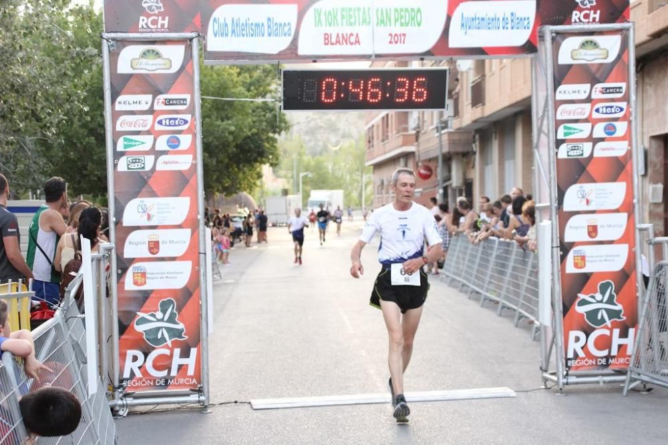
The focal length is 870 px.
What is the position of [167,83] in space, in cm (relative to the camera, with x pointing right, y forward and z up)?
(-144, 752, 121)

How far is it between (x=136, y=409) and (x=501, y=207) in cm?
1034

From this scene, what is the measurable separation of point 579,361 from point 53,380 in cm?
531

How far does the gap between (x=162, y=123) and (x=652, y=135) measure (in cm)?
1180

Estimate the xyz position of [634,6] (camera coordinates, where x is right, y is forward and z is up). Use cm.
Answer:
(558, 1611, 402)

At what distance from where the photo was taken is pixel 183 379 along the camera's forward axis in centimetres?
754

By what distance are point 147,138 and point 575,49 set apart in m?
3.94

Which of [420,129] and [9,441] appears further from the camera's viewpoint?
[420,129]

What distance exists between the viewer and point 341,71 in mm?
8984

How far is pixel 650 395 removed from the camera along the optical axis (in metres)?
7.59

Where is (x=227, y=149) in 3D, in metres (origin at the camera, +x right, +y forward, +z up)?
(-4.46, 36.34, 3.08)

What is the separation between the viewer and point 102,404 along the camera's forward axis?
5242 millimetres

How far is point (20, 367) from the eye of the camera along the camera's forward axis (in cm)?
359

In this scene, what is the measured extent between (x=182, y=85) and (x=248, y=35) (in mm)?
812

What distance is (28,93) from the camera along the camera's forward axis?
44.4 feet

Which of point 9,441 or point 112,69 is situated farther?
point 112,69

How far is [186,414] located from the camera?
737 cm

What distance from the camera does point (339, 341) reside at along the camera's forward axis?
11.0m

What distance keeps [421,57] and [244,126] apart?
2812 cm

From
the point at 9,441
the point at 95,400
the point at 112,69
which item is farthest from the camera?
the point at 112,69

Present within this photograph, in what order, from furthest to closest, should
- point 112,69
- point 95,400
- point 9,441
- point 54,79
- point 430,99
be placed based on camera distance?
point 54,79
point 430,99
point 112,69
point 95,400
point 9,441

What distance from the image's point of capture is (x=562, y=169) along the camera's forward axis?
7.89 meters
